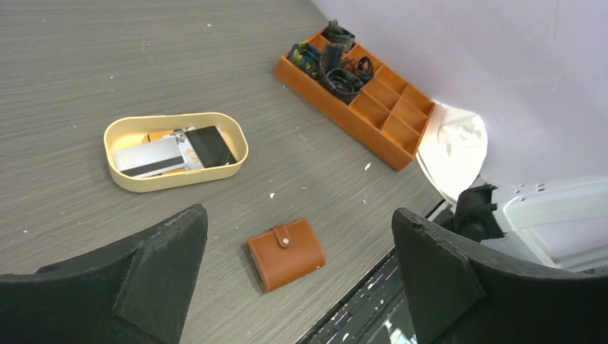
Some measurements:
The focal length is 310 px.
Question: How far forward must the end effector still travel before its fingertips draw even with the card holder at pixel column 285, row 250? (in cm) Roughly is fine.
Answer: 11 cm

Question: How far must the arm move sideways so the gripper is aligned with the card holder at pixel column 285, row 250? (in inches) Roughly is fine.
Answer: left by 1 in

